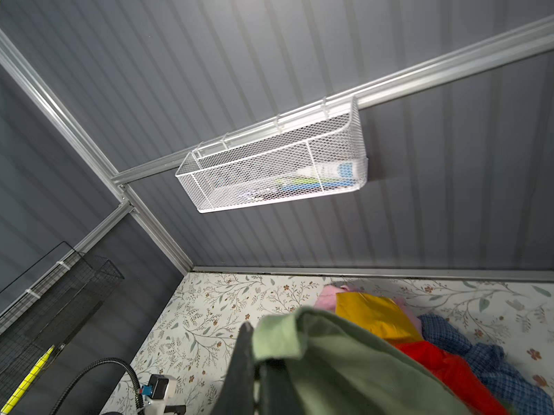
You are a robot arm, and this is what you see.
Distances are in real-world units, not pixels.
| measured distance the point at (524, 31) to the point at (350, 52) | 8.3 inches |
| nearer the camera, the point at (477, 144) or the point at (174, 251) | The point at (477, 144) |
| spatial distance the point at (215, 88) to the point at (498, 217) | 24.7 inches |
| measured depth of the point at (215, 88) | 19.2 inches |
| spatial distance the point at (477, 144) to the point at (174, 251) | 39.3 inches |
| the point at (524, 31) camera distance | 12.7 inches |
